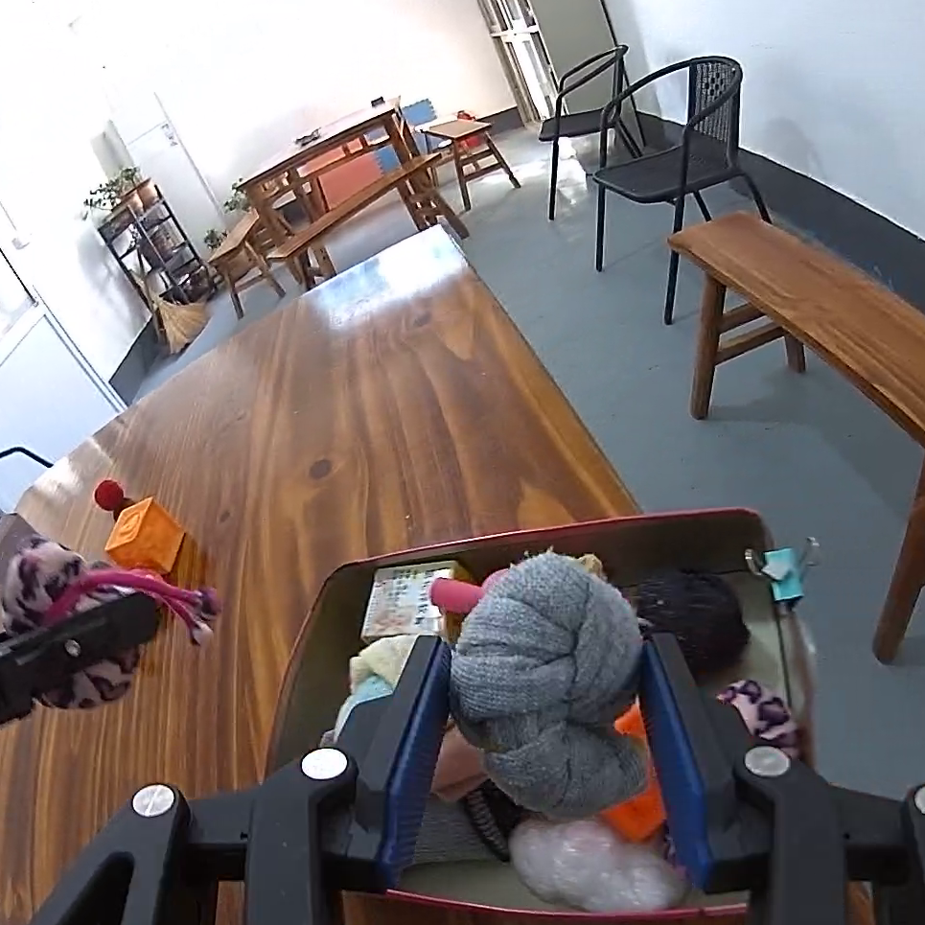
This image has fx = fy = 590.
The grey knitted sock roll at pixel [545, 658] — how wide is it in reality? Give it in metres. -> approximately 0.03 m
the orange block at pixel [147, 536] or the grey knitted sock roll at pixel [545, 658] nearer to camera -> the grey knitted sock roll
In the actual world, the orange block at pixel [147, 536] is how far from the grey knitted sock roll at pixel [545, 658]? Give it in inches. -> approximately 20 in
